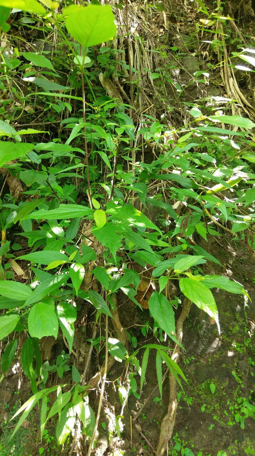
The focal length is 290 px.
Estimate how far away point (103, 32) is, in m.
0.409
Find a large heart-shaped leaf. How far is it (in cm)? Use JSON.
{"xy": [90, 23], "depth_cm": 39.8}
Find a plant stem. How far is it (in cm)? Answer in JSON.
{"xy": [85, 133], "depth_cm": 63.0}
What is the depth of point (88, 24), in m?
0.399
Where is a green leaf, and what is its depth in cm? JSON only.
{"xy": [61, 212], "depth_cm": 52.9}
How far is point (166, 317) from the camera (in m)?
0.605
